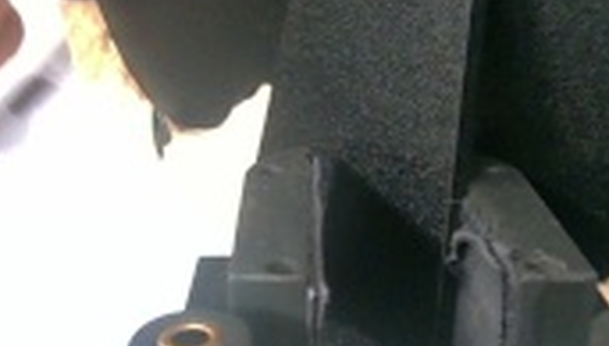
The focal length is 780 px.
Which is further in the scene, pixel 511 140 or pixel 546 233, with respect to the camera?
pixel 511 140

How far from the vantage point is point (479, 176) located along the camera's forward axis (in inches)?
4.07

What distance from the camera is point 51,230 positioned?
0.239 metres

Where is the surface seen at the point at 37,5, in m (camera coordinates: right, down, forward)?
(-0.120, -0.075, 0.348)

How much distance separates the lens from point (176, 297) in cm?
19.0

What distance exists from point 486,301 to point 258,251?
0.083ft

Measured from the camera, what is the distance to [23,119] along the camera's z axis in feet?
0.964

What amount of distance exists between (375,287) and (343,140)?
0.072 feet

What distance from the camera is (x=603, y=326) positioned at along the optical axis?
72 mm

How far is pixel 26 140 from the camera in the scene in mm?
282

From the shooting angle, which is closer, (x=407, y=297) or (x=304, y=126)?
(x=407, y=297)

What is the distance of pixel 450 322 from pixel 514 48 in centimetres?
4.1

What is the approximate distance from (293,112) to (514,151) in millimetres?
34

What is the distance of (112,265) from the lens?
0.211m

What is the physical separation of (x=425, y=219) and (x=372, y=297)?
0.015 m

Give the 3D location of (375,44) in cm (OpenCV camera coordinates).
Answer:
(1.0, -1.8, 11.0)

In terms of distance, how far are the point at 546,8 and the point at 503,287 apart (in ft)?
0.144

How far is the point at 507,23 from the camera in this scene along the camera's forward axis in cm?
11.1

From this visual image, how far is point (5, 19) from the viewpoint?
0.914 feet

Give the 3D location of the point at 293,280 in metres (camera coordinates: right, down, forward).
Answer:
(-0.001, 0.010, 0.075)
